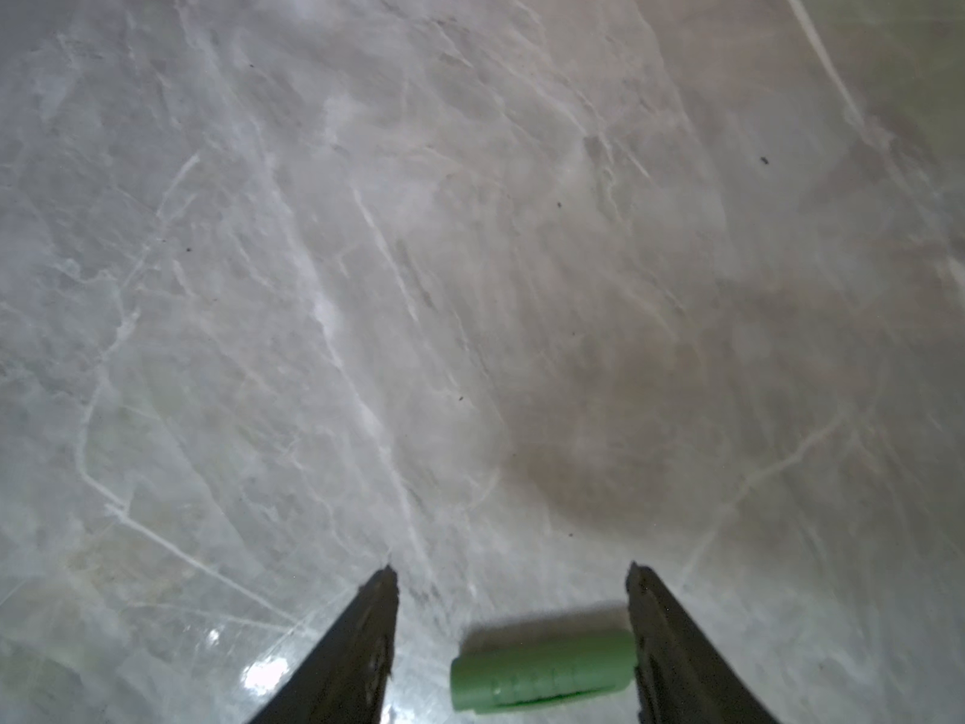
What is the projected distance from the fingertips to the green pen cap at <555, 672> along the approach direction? 0.008 metres
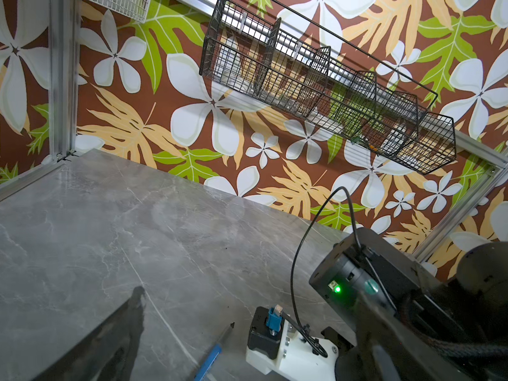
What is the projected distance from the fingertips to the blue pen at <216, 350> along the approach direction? 0.099 metres
